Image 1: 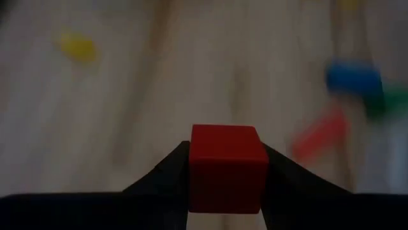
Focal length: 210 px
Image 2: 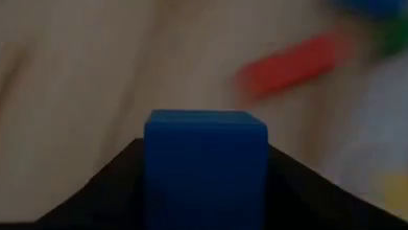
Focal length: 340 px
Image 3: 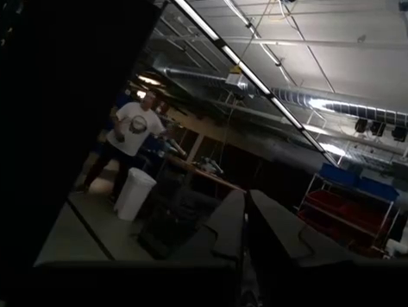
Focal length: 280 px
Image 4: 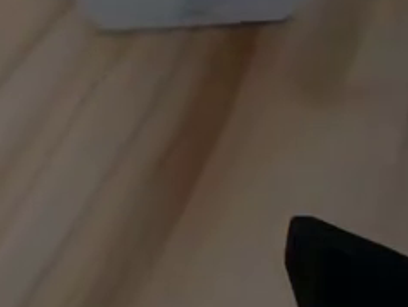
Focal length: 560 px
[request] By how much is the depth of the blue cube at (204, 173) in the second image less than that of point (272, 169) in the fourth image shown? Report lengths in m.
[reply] 0.300 m
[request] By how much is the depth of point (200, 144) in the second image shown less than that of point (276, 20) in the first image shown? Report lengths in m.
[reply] 0.225 m
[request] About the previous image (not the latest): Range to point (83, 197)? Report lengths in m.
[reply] 3.926 m
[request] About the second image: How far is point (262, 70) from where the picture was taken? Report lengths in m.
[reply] 0.239 m
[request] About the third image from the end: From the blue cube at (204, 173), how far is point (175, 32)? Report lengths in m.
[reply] 0.183 m
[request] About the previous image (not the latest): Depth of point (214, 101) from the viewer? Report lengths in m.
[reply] 5.246 m
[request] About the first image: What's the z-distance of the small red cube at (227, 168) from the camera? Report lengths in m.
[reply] 0.081 m
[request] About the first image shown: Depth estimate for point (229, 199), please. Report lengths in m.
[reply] 0.088 m
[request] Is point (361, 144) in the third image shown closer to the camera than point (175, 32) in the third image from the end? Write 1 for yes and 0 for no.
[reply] 0
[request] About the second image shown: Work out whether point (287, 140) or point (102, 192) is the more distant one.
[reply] point (287, 140)
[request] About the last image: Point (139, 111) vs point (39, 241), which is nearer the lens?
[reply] point (39, 241)
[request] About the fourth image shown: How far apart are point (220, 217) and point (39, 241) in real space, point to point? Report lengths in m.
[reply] 0.112 m
